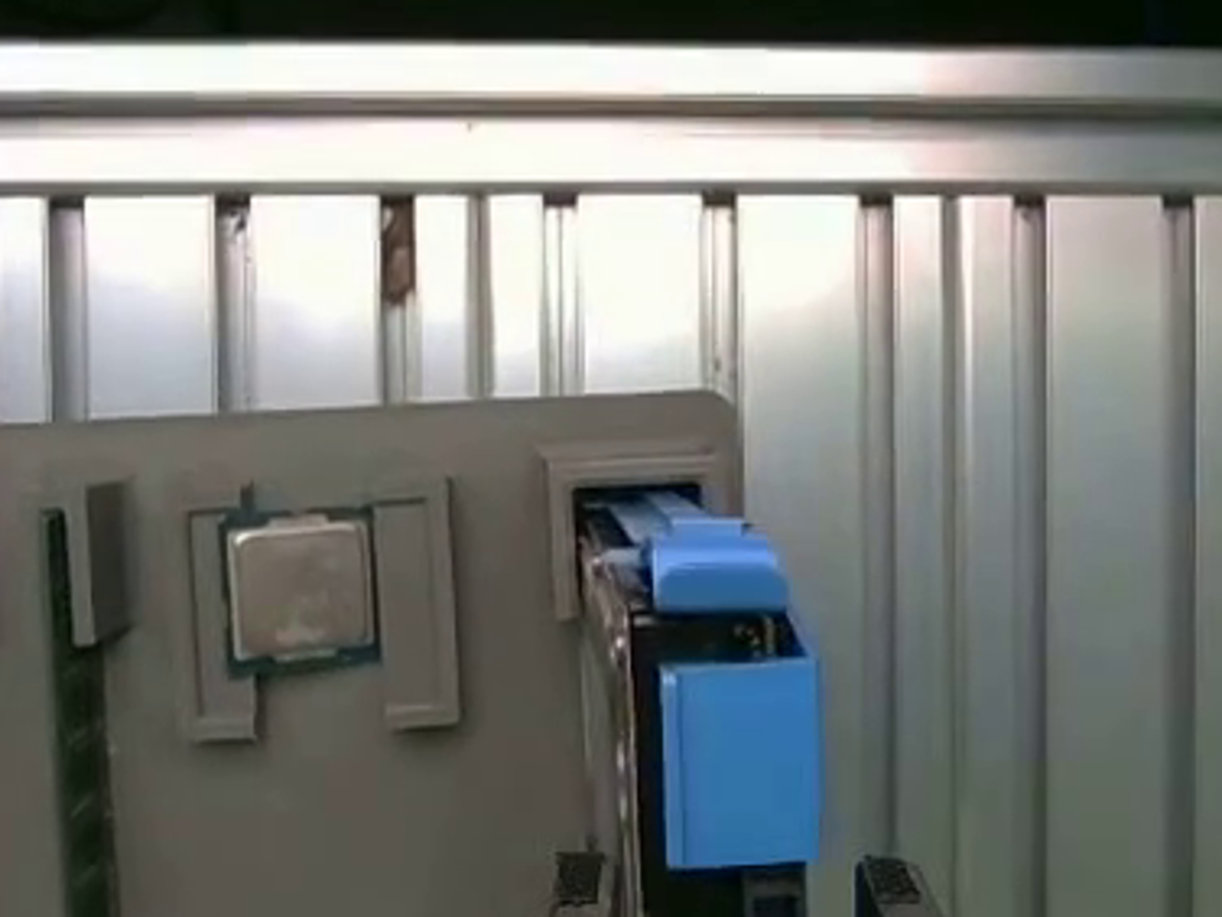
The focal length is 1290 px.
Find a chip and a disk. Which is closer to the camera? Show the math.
Chip: pixel (300, 586), depth: about 29.6 cm
Disk: pixel (729, 756), depth: about 16.2 cm
Depths: 16.2 < 29.6
Closer: disk
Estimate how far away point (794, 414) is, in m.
0.322
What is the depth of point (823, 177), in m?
0.320
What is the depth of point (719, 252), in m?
0.321
